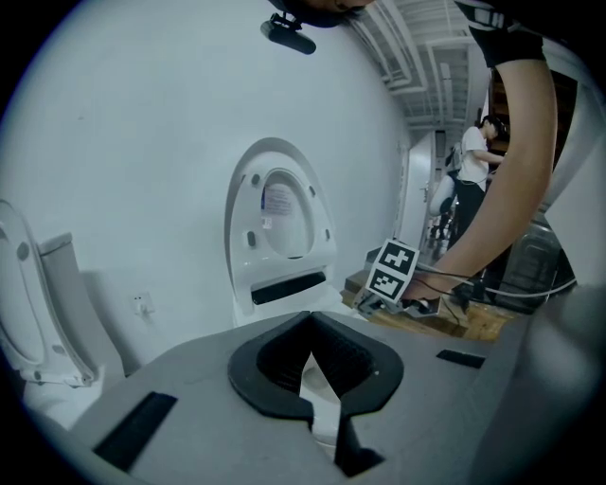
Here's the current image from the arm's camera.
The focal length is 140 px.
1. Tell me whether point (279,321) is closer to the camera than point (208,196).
Yes
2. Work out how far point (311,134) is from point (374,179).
Approximately 87.2 cm
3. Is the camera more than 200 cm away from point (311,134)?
No
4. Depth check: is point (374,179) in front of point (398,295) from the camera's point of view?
No
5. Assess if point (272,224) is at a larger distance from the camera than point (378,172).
No
